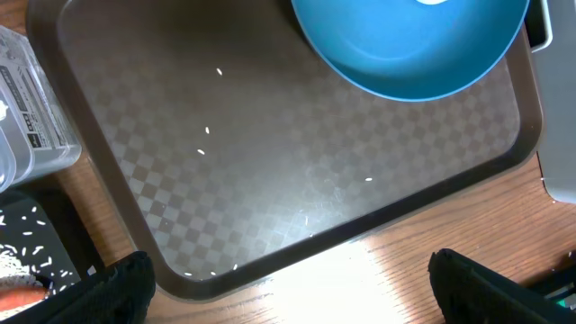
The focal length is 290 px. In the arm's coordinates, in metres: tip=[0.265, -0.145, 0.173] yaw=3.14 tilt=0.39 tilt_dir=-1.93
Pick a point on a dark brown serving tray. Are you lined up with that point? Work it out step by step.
Dark brown serving tray: at (258, 162)
Spot straight below the gripper: (261, 181)
Offset right in the picture ≈ -0.003 m
Offset up in the picture ≈ 0.018 m
Picture right, in the arm's axes = (cos(yaw), sin(yaw)) = (cos(3.14), sin(3.14)) = (-1.000, 0.002)
Picture up, in the arm's axes = (-sin(yaw), cos(yaw)) = (-0.002, -1.000)
Move = offset right × picture right + offset up × picture up = -0.003 × (-1.000, 0.002) + 0.018 × (-0.002, -1.000) = (0.003, -0.018) m
Target = tip + move = (0.265, -0.145) + (0.003, -0.018) = (0.268, -0.163) m
Distance to move = √(0.003² + (-0.018)²) = 0.018 m
Lined up (within 0.02 m)? 0.018 < 0.02, so yes
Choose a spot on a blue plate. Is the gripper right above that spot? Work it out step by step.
Blue plate: at (410, 49)
Spot straight below the gripper: (261, 181)
Offset right in the picture ≈ 0.141 m
Offset up in the picture ≈ 0.126 m
Picture right, in the arm's axes = (cos(yaw), sin(yaw)) = (cos(3.14), sin(3.14)) = (-1.000, 0.002)
Picture up, in the arm's axes = (-sin(yaw), cos(yaw)) = (-0.002, -1.000)
Move = offset right × picture right + offset up × picture up = 0.141 × (-1.000, 0.002) + 0.126 × (-0.002, -1.000) = (-0.141, -0.126) m
Target = tip + move = (0.265, -0.145) + (-0.141, -0.126) = (0.124, -0.271) m
Distance to move = √((-0.141)² + (-0.126)²) = 0.189 m
Lined up (within 0.02 m)? 0.189 ≥ 0.02, so no
